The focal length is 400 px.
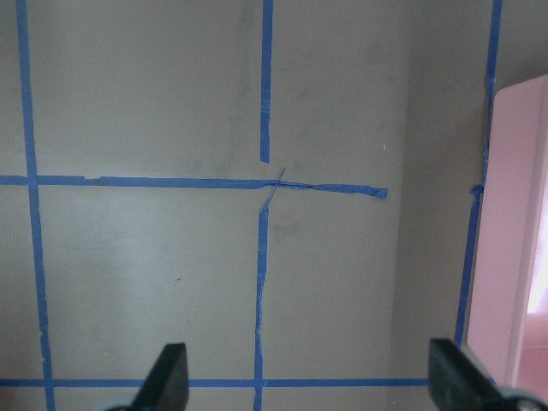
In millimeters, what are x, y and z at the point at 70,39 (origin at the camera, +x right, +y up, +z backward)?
(-204, 165, -395)

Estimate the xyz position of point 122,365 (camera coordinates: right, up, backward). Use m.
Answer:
(-0.178, -0.186, -0.462)

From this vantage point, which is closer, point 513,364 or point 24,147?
point 513,364

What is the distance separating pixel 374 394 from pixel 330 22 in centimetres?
42.7

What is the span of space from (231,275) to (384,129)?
0.758 feet

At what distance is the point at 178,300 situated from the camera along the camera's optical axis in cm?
45.1

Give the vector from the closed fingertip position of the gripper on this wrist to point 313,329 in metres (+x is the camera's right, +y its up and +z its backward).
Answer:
(0.033, -0.087, -0.304)

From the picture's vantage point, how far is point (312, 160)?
1.407 feet

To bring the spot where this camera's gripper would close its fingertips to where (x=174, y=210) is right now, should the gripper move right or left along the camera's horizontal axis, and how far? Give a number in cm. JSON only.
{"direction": "left", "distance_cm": 12.2}

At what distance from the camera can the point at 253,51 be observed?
0.406 m

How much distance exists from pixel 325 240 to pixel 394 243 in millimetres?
78

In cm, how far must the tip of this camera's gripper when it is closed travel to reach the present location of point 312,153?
29.2

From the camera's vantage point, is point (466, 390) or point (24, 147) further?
point (24, 147)

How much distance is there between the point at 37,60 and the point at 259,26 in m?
0.226

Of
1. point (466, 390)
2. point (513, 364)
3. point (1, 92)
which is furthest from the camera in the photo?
point (1, 92)

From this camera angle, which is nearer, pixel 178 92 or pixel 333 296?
pixel 178 92

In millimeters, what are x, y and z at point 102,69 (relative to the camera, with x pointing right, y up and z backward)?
(-175, 137, -402)

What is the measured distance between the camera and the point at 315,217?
1.445ft

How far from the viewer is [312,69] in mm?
412

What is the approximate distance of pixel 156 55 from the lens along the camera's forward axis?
402 millimetres

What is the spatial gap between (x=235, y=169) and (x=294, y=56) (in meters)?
0.130

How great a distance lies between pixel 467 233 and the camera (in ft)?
1.482

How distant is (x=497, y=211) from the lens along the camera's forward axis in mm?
411

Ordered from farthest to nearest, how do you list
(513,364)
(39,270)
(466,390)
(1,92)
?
(39,270) > (1,92) > (513,364) > (466,390)

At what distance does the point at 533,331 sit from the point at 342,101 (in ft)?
1.174

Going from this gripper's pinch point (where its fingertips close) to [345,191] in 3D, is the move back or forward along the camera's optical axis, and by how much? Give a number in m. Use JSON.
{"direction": "forward", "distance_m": 0.277}

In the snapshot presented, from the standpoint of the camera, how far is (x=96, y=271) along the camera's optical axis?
441mm
